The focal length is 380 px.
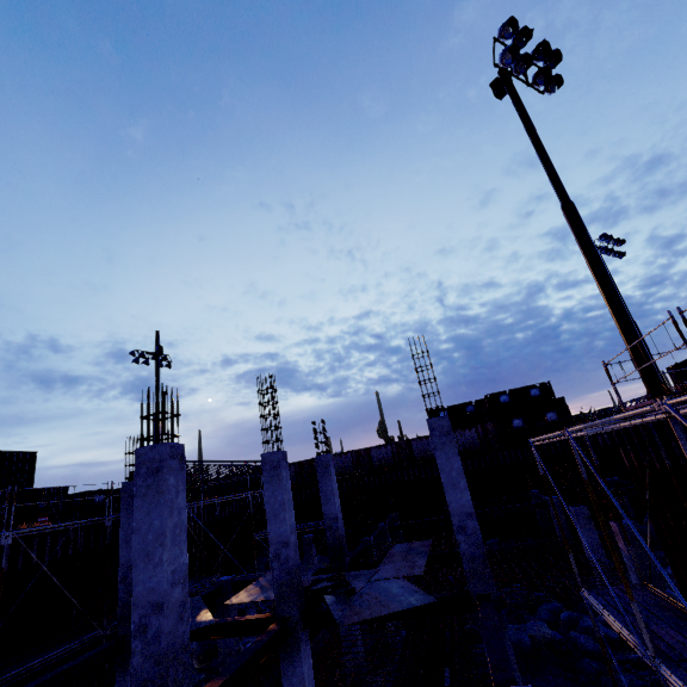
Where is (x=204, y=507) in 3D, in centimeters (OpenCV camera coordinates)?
(-894, 1055, 2459)

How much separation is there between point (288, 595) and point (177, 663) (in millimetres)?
4744

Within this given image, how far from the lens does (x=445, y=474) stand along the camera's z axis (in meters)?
10.1

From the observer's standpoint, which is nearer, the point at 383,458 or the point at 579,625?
the point at 579,625

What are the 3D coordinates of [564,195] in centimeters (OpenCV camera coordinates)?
(626, -420, 1085)

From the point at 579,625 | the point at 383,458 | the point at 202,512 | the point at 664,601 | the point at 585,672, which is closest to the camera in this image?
the point at 664,601

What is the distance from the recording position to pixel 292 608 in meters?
10.1

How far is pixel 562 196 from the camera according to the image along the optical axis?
1088 cm

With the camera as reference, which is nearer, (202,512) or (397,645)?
(397,645)

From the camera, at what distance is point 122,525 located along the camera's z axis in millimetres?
11999

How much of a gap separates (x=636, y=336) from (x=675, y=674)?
647 cm

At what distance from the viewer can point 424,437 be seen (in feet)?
119

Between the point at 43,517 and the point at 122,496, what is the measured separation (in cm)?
1556

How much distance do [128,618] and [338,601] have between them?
244 inches

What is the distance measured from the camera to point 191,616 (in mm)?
11629

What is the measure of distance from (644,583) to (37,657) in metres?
18.6

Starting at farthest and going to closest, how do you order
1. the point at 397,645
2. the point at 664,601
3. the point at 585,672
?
the point at 397,645 > the point at 585,672 > the point at 664,601

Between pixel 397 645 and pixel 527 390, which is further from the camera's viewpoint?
pixel 527 390

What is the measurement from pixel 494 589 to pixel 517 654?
6.58 m

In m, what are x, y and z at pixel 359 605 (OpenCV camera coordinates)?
(0.40, 6.63, 9.83)

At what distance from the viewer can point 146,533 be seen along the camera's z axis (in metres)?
6.36

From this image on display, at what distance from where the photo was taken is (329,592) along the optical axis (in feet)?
36.6

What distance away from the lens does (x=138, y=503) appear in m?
6.55
